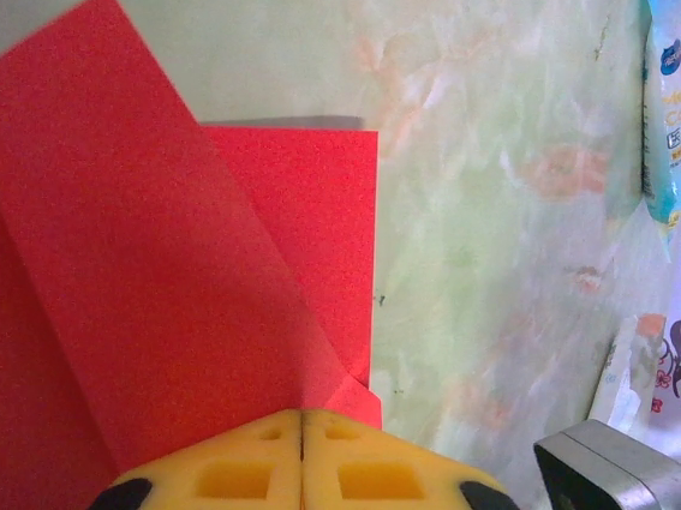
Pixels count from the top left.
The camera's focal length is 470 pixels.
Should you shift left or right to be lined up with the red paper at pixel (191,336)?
left
